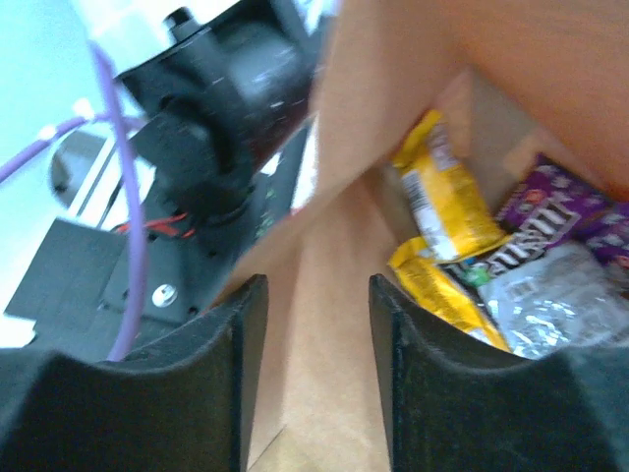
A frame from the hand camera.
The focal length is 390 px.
Prompt: What's the straight-line gap from fingertip to the purple candy packet located at 551,199?
(A) 3.1 centimeters (B) 6.0 centimeters (C) 22.6 centimeters (D) 11.6 centimeters
Response: (C)

Prompt: Does the yellow packet located at 457,225 lie left or right of the jaws?
(A) left (B) right
Response: (B)

Prompt: I need the approach-axis distance from the fingertips to the yellow packet located at 457,225.
(A) 33.1 centimeters (B) 11.3 centimeters (C) 19.3 centimeters (D) 6.6 centimeters
Response: (B)

